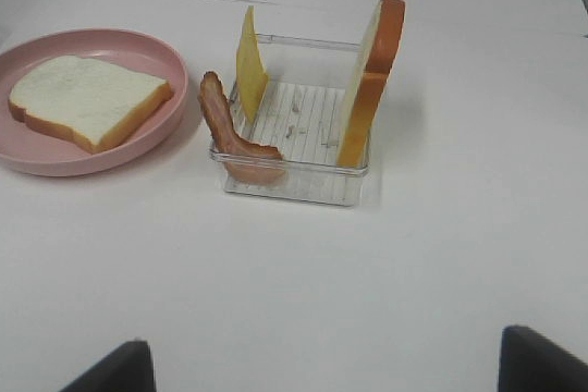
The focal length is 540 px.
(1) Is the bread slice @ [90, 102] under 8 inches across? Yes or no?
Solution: Yes.
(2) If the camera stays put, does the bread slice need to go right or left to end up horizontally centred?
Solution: Right.
